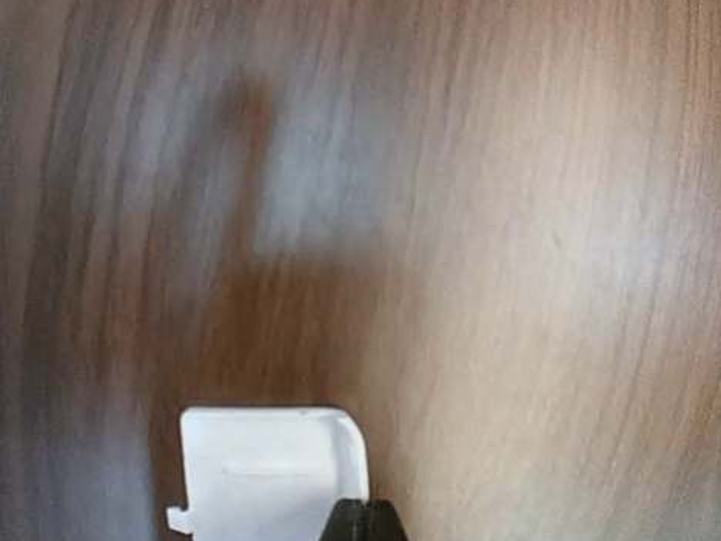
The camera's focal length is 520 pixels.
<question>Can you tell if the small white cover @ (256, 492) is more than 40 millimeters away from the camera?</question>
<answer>yes</answer>
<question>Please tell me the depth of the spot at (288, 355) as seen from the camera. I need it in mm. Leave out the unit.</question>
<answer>97</answer>
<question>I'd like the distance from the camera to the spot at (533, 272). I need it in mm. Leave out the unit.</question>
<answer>103</answer>
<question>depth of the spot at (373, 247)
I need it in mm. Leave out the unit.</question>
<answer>99</answer>
